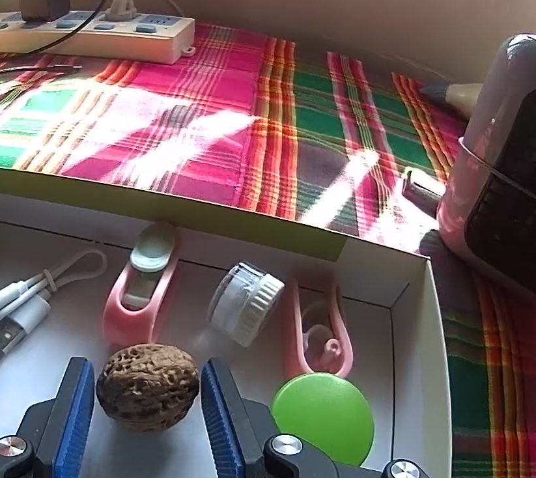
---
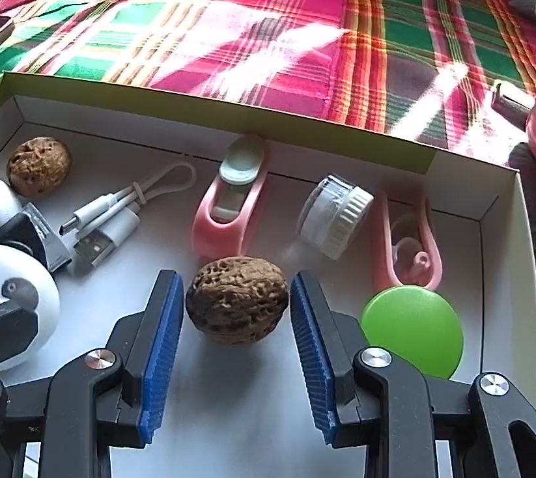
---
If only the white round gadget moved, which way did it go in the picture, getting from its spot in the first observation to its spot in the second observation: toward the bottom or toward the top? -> Toward the top
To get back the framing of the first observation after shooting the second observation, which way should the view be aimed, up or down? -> Up
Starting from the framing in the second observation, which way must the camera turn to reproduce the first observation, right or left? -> Right
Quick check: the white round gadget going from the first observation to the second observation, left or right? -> Right
